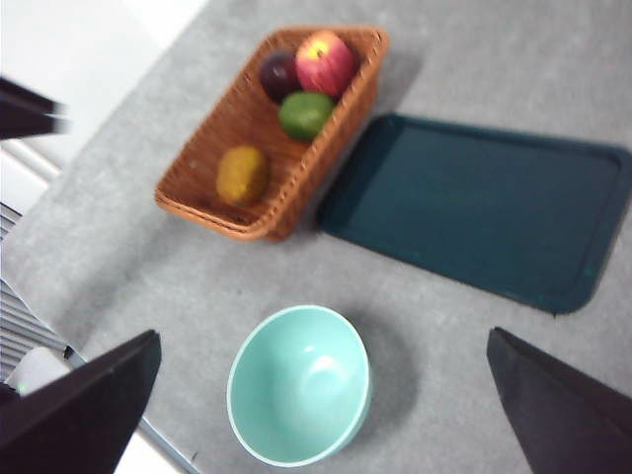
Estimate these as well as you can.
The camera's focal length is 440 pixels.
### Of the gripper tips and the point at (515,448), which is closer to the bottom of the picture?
The point at (515,448).

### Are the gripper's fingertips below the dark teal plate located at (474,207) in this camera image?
Yes.

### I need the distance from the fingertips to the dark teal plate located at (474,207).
32.5 centimeters.

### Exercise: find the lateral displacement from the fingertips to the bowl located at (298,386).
2.3 centimeters to the left.

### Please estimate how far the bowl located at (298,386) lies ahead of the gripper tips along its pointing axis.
21.4 centimeters.

